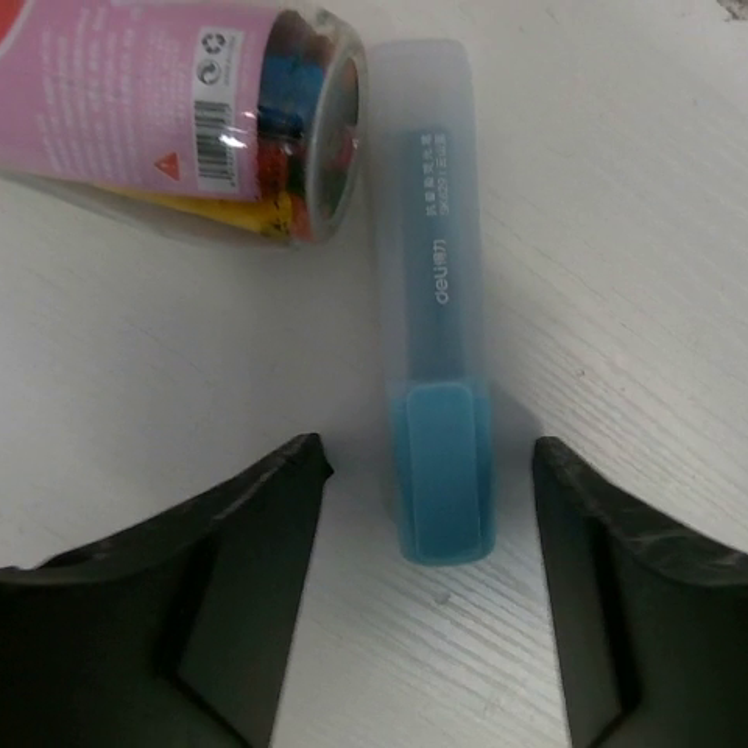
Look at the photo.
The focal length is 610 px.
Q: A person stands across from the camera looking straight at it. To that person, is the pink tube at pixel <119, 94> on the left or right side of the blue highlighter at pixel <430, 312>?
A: right
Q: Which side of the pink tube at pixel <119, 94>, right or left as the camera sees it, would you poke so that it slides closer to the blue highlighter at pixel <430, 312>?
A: left
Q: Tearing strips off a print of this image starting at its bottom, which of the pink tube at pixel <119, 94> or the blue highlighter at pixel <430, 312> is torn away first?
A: the blue highlighter
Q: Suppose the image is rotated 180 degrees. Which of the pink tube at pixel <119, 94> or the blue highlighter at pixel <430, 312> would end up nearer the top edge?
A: the blue highlighter
